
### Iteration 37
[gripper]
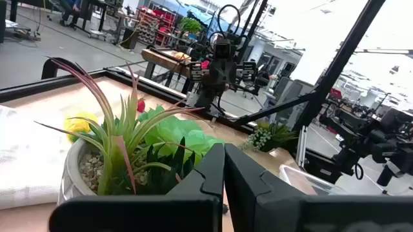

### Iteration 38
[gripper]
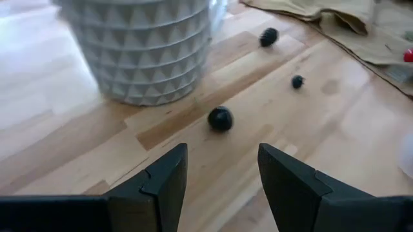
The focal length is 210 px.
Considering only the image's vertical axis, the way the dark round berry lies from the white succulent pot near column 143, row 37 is down.
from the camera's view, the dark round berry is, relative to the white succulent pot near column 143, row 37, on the right.
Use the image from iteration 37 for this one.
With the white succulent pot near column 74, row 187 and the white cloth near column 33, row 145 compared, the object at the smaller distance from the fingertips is the white succulent pot.
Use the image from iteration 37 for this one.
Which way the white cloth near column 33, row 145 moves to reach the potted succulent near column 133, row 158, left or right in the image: right.
